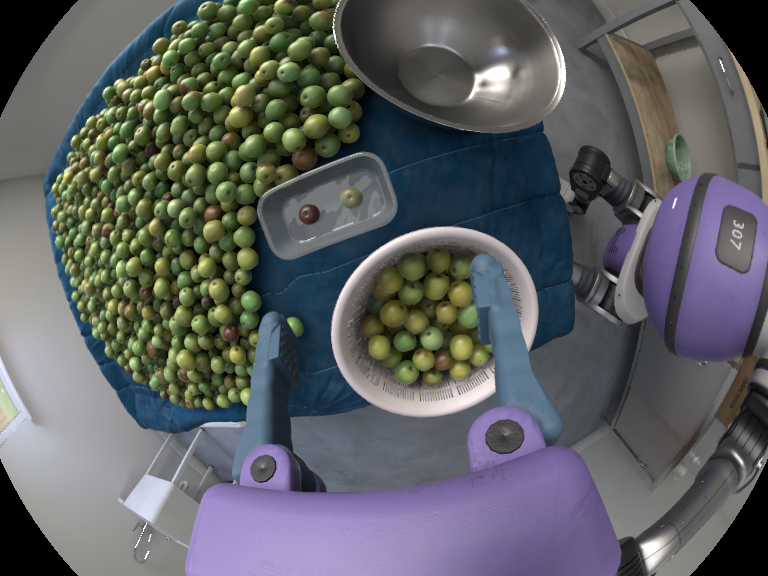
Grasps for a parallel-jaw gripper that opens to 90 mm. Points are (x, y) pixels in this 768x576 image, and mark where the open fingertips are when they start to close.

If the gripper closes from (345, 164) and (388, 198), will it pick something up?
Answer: No

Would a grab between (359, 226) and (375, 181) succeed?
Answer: No

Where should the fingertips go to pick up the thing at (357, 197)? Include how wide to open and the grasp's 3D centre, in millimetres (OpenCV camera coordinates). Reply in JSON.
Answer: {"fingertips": [[348, 215], [357, 180]], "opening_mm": 48, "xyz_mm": [-41, -119, 318]}

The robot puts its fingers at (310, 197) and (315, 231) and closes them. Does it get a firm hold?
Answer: Yes

